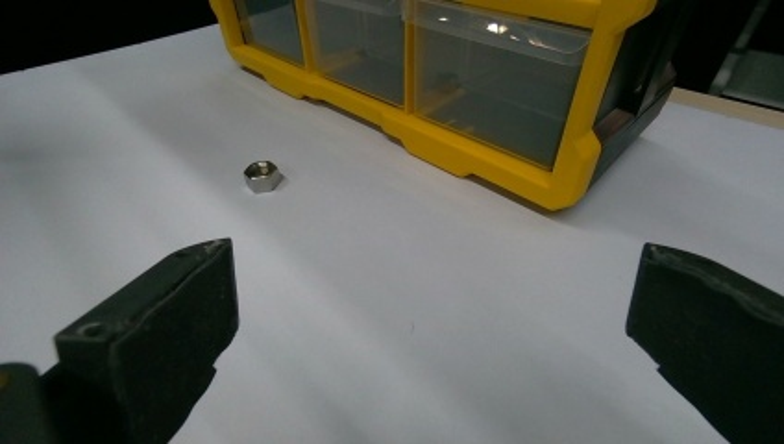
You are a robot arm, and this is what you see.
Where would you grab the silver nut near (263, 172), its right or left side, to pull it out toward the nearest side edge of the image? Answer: Left
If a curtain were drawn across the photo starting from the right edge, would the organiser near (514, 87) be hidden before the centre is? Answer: Yes
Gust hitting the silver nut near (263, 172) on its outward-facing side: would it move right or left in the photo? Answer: Right
